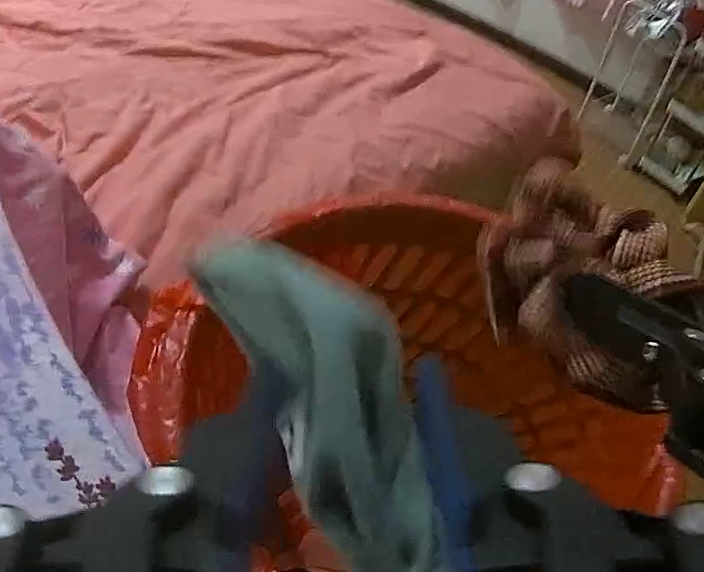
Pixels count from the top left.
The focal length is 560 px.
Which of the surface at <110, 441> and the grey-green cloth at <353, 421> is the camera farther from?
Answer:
the surface at <110, 441>
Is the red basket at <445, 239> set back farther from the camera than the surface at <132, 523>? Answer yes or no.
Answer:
yes
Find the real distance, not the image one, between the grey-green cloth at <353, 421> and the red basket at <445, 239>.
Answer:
26.7 centimeters
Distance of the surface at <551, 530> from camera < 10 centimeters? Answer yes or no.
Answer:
yes
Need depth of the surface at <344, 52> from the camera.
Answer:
102.0 centimeters
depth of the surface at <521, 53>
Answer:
230.8 centimeters
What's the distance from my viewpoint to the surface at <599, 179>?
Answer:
175.0 centimeters
